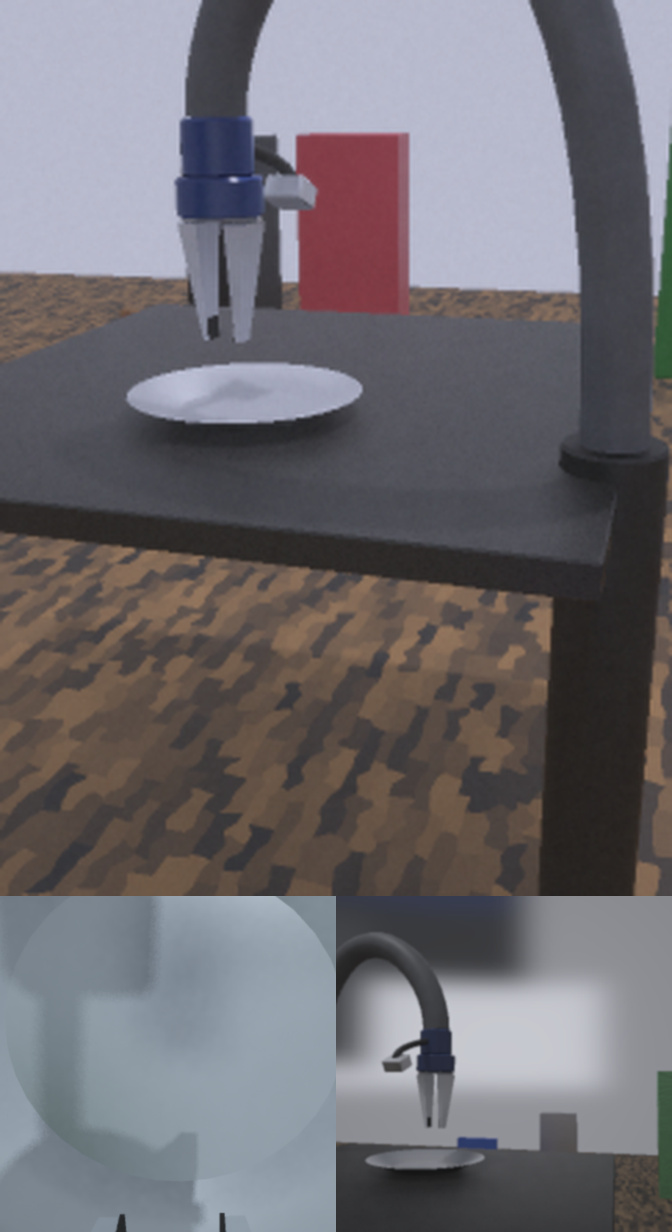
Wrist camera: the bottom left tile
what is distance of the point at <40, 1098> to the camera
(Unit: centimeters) It's roughly 22 centimeters from the lens.
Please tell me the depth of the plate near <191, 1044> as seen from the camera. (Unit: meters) 0.21 meters or so.
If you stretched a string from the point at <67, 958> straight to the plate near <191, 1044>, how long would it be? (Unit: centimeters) Estimated: 6 centimeters.
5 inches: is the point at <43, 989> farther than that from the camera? yes
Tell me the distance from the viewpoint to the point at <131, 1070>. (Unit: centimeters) About 21 centimeters.
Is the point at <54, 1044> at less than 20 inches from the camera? yes
